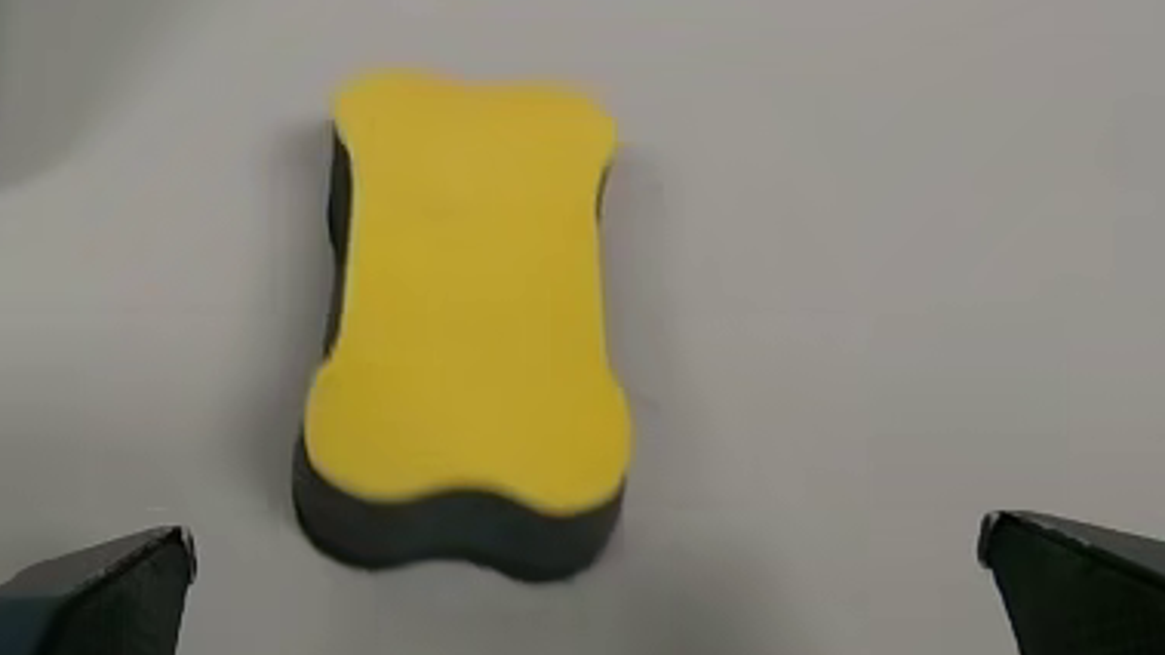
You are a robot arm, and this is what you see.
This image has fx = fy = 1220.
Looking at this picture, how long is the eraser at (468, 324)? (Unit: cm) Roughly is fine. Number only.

6

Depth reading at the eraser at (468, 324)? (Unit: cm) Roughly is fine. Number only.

13

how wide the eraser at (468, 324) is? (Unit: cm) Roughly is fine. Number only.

3

